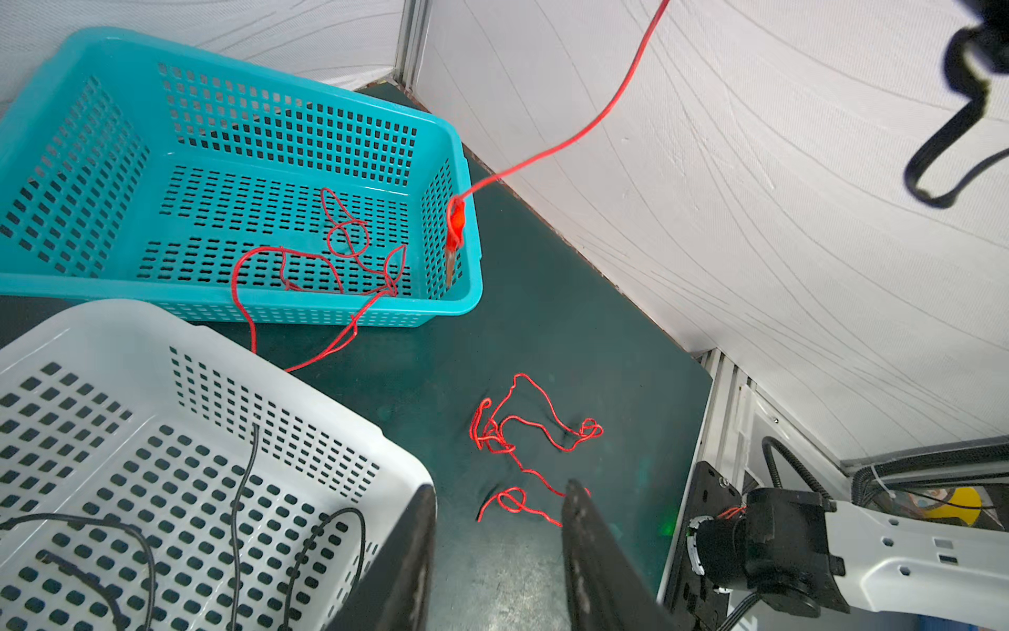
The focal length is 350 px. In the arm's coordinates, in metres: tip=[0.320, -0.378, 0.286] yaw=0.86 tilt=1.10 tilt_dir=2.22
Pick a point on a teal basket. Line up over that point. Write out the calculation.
Teal basket: pixel (425, 312)
Spot straight below the gripper: (378, 541)
Gap right in the picture: about -0.001 m
Gap up in the picture: about 0.157 m
Picture right, in the arm's axes = (cos(yaw), sin(yaw)) = (cos(0.86), sin(0.86)) = (0.652, 0.758)
Picture up, in the arm's axes = (-sin(yaw), cos(yaw)) = (-0.758, 0.652)
Move = gap right * picture right + gap up * picture up = -0.001 * (0.652, 0.758) + 0.157 * (-0.758, 0.652) = (-0.120, 0.102) m
Goal = tip + move = (0.320, -0.378) + (-0.120, 0.102) = (0.200, -0.276) m
Distance to move = sqrt((-0.120)^2 + 0.102^2) = 0.157 m
Lined up already (within 0.02 m)? 0.157 >= 0.02, so no
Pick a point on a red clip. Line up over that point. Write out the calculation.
Red clip: pixel (455, 221)
Spot straight below the gripper: (378, 541)
Gap right in the picture: about 0.019 m
Gap up in the picture: about 0.267 m
Picture right, in the arm's axes = (cos(yaw), sin(yaw)) = (cos(0.86), sin(0.86)) = (0.652, 0.758)
Picture up, in the arm's axes = (-sin(yaw), cos(yaw)) = (-0.758, 0.652)
Move = gap right * picture right + gap up * picture up = 0.019 * (0.652, 0.758) + 0.267 * (-0.758, 0.652) = (-0.190, 0.188) m
Goal = tip + move = (0.320, -0.378) + (-0.190, 0.188) = (0.130, -0.190) m
Distance to move = sqrt((-0.190)^2 + 0.188^2) = 0.267 m
Lined up already (within 0.02 m)? 0.267 >= 0.02, so no
